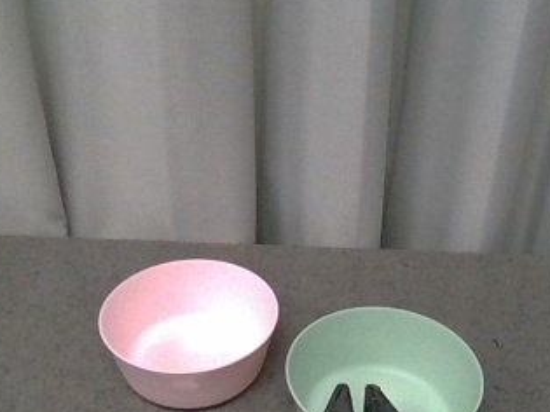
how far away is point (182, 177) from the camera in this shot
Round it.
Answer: 61 centimetres
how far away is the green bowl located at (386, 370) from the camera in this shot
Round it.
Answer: 47 centimetres
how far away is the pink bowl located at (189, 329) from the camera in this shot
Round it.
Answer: 52 centimetres
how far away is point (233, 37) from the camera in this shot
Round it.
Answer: 55 centimetres
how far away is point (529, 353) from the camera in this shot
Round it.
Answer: 50 centimetres
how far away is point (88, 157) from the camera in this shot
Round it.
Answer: 62 centimetres
